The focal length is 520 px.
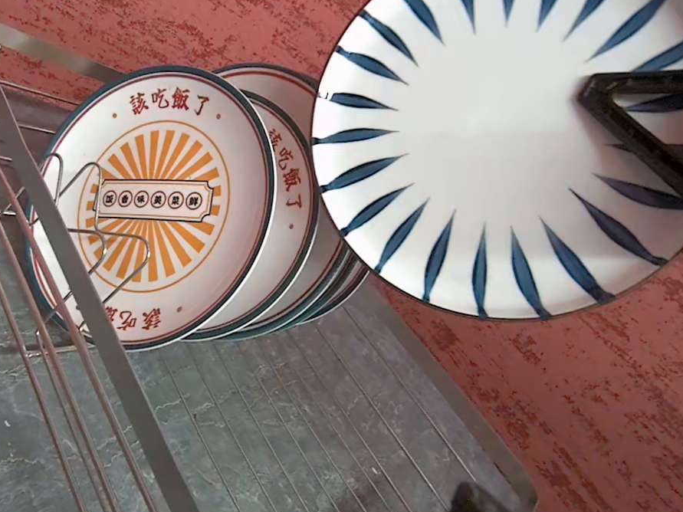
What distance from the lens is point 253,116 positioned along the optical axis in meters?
0.31

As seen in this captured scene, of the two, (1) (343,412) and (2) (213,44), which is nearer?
(1) (343,412)

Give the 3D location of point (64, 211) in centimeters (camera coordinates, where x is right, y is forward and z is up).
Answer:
(-19.1, 32.3, 2.8)

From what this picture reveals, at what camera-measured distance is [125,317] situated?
29.7 centimetres

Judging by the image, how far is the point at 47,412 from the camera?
0.27 m

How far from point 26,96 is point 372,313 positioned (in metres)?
0.53

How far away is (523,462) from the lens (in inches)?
31.36

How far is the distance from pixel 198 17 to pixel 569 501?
724 millimetres

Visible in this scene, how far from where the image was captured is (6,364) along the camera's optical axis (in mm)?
268

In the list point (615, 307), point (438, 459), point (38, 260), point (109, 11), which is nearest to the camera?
point (38, 260)

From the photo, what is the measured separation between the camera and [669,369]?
73.9 cm

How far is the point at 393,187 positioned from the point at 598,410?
0.56m

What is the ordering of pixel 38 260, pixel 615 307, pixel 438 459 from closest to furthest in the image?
pixel 38 260 → pixel 438 459 → pixel 615 307

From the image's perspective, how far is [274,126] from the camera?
14.24 inches

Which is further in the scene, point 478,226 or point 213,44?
point 213,44

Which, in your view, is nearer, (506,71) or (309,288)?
(506,71)

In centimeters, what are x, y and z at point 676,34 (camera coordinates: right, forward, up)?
(15.7, 30.7, 10.4)

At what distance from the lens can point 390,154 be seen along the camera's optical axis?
0.33 m

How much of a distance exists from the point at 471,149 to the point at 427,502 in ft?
1.13

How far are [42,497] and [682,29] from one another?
38.7 centimetres

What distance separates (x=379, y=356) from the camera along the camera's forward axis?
69.5cm

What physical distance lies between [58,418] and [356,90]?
0.26 m

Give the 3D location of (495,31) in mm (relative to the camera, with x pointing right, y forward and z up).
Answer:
(82, 322, 120)
